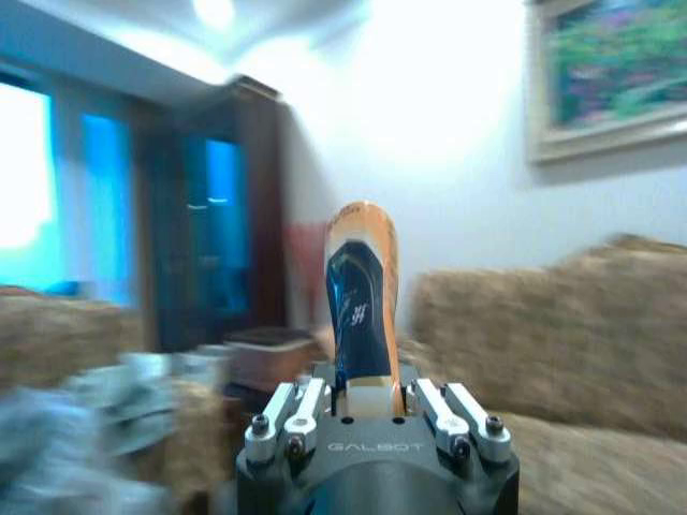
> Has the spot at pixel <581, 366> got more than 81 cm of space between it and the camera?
Yes
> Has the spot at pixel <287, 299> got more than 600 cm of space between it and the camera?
No
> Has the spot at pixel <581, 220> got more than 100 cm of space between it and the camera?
Yes
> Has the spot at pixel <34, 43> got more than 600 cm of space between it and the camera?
No
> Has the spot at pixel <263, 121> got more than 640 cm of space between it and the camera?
No
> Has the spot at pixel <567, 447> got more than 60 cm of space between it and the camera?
Yes
